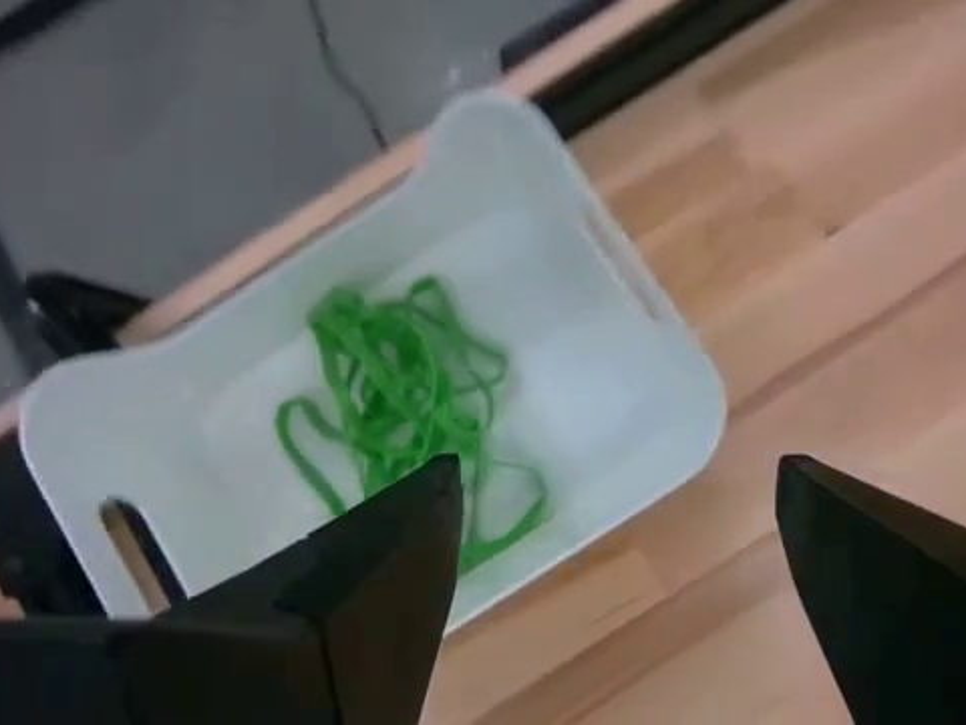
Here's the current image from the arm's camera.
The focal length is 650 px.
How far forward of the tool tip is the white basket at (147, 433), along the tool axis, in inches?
That'd be 5 in.
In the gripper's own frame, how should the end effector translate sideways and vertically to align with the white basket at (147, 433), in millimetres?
It's 174 mm left and 55 mm down.
